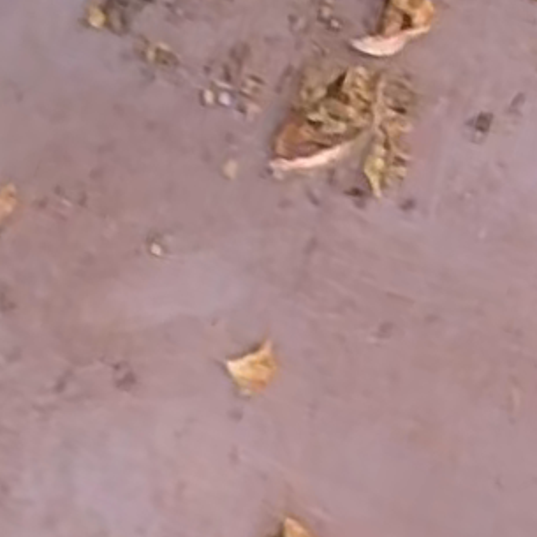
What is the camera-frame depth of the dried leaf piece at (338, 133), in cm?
120.1
